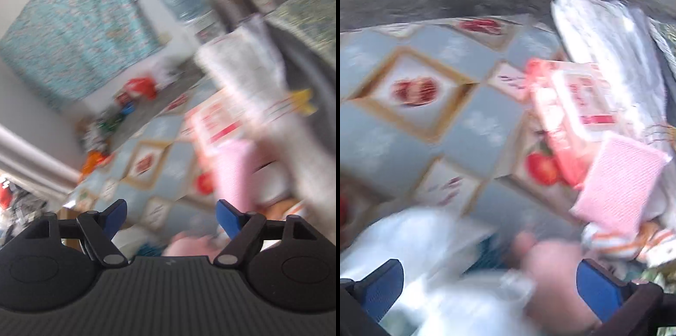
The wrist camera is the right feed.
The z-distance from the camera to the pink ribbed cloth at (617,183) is 346 mm.
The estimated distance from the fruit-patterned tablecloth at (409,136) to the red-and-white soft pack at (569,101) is 205 mm.
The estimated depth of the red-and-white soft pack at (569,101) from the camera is 407 mm.
